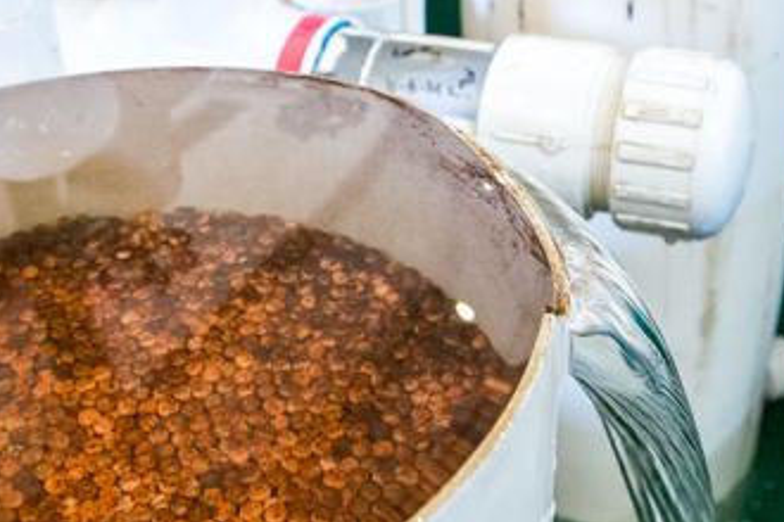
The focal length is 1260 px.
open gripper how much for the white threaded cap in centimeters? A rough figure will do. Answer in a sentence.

The real-world width of the white threaded cap is close to 9 cm.

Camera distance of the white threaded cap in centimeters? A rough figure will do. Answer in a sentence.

The distance between the camera and the white threaded cap comes out to 60 cm.

